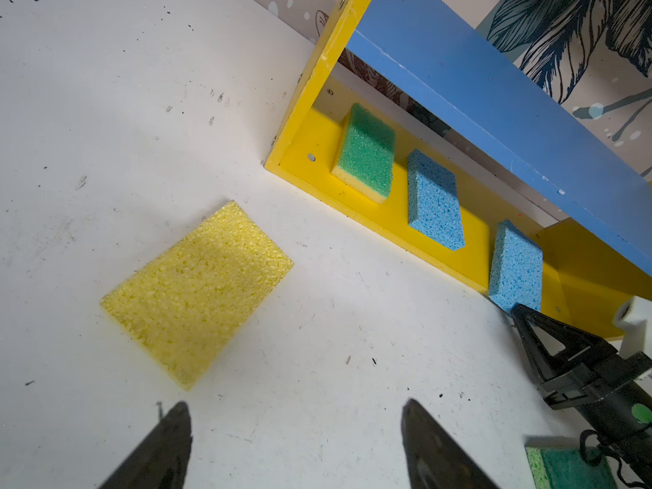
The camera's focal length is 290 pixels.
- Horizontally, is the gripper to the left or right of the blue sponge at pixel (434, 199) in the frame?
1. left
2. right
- 1.
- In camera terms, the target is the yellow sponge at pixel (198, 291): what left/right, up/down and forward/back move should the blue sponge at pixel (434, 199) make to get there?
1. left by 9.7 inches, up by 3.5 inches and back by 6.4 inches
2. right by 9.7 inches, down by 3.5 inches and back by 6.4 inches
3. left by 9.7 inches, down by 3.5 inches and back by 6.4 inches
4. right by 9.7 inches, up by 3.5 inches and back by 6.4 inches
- 3.
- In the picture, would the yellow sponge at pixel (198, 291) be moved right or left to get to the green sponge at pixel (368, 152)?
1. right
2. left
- 1.
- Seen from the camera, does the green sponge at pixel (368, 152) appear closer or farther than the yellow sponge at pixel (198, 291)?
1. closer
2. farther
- 2.
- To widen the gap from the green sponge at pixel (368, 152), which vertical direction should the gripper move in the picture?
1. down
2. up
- 1.
